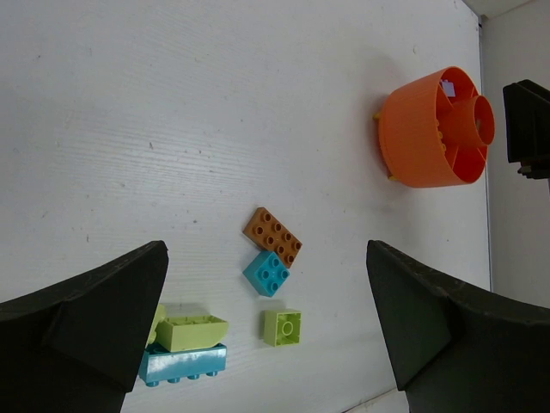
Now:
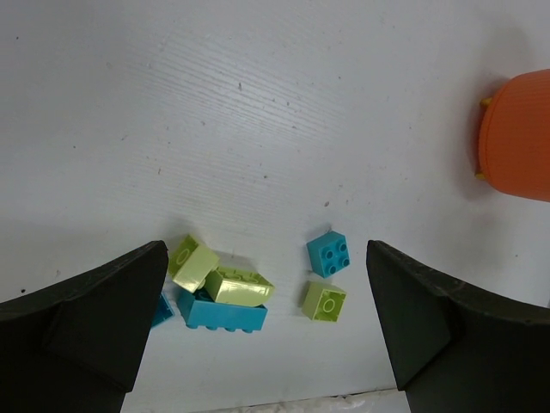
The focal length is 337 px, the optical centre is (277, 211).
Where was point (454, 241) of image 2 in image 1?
[388, 240]
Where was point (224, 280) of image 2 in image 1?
[175, 328]
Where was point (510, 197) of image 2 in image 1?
[425, 190]
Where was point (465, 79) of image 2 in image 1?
[353, 101]
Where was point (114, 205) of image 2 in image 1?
[46, 282]
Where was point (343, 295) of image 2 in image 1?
[298, 314]
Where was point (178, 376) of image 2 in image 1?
out of view
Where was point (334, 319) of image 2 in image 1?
[296, 340]
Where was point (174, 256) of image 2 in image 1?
hidden
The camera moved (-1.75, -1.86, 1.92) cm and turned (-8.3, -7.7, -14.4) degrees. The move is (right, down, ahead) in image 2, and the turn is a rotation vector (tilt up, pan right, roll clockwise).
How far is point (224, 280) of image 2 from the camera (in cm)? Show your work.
Match in image 1: (175, 328)
Lens distortion: small
Without the rotation = (175, 328) rotated by (8.3, 7.7, 14.4) degrees = (207, 252)
Parallax in y = 252 - 280 = -28 px
Pixels from centre = 252 - 211 = 41 px
Depth = (focal length * move down - pixels from centre * move ahead) / parallax = (337 * (-1.86) - 41 * 1.92) / (-28) = (-626.82 - 78.72) / (-28) = -705.54 / (-28) = 25.2 cm
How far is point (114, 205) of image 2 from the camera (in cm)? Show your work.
Match in image 1: (46, 282)
Lens distortion: small
Without the rotation = (46, 282) rotated by (8.3, 7.7, 14.4) degrees = (105, 180)
Parallax in y = 180 - 205 = -25 px
Pixels from centre = 180 - 211 = -31 px
Depth = (focal length * move down - pixels from centre * move ahead) / parallax = (337 * (-1.86) - (-31) * 1.92) / (-25) = (-626.82 - (-59.52)) / (-25) = -567.3 / (-25) = 22.7 cm
